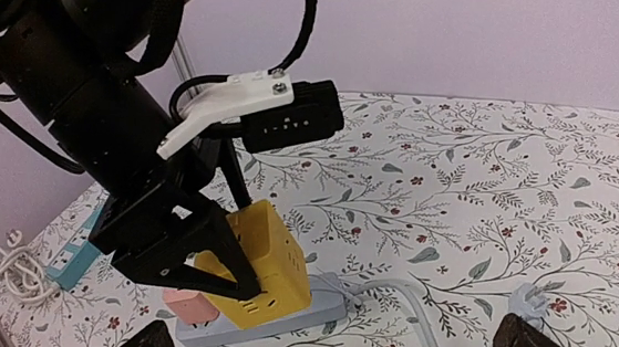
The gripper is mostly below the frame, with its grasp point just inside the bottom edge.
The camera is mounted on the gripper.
[request] whats the distance gripper tips -> the yellow plug at (275, 254)
Roughly is fine. Use a full sentence.
[reply] Distance from the claw tips to the yellow plug at (275, 254) is estimated at 13 centimetres.
